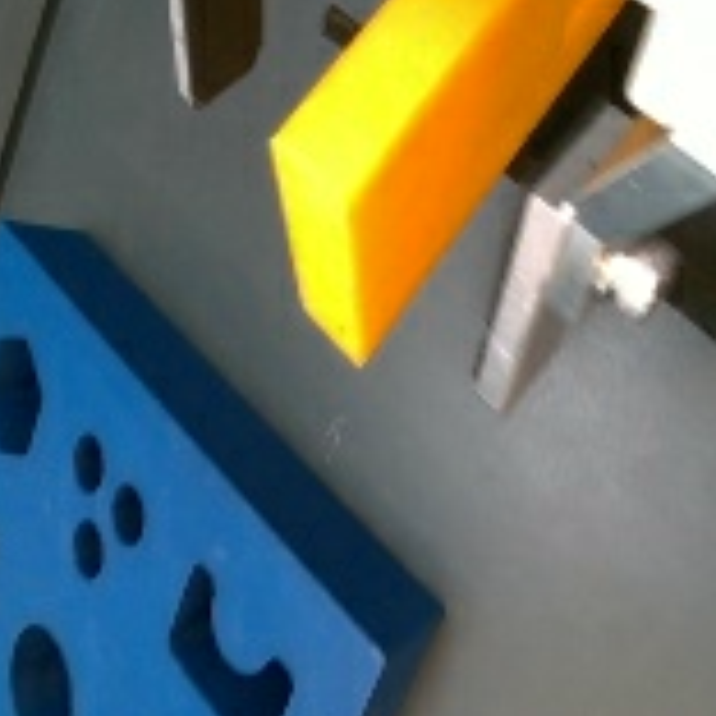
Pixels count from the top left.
farther from camera (the point at (208, 25) vs the point at (80, 162))	the point at (80, 162)
the point at (34, 176) distance from lens	376 millimetres
the point at (465, 635) camera depth	264 millimetres
range to the point at (103, 84)	350 millimetres
